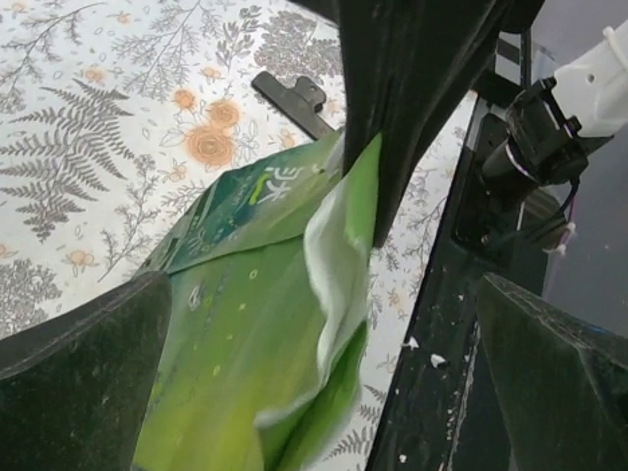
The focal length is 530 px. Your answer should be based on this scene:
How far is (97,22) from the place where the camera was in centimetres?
50.3

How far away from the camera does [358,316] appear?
0.372 feet

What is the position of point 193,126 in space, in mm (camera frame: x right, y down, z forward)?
(-111, -101, 489)

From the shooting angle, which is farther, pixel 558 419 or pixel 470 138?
pixel 470 138

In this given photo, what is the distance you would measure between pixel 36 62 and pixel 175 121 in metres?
0.127

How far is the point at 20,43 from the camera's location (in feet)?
1.524

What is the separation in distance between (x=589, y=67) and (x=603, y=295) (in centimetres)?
27.4

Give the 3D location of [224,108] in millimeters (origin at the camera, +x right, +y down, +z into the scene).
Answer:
(-86, -124, 510)

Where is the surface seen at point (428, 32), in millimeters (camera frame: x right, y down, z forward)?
(26, -46, 116)

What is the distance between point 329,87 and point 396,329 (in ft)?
0.889

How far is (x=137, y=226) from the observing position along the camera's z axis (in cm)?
43.0

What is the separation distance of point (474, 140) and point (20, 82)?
1.552ft

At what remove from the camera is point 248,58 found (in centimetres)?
54.9

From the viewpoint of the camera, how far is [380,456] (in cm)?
42.0

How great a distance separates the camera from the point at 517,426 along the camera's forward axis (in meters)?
0.118

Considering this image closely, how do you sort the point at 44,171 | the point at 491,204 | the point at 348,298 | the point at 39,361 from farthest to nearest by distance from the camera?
1. the point at 491,204
2. the point at 44,171
3. the point at 348,298
4. the point at 39,361

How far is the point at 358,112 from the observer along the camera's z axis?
0.132 meters

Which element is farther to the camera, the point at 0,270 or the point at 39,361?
the point at 0,270

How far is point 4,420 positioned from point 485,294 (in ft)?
0.370

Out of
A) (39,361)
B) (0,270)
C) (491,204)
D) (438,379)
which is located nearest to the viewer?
(39,361)

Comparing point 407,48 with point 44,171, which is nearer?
point 407,48

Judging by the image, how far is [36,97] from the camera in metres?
0.448

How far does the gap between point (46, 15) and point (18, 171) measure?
170 mm
